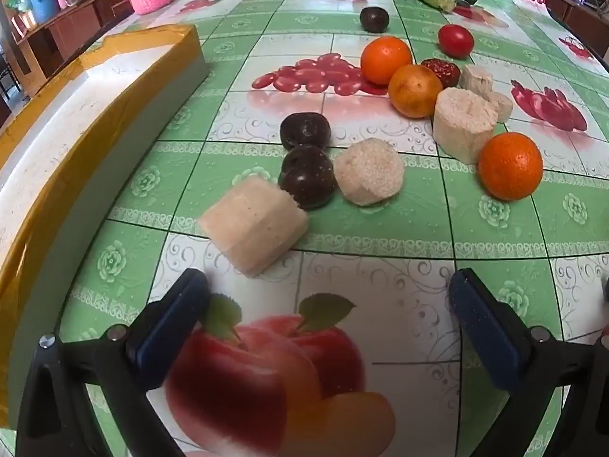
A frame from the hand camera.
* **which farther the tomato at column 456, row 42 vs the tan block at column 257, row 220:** tomato
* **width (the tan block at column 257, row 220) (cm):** 3.2
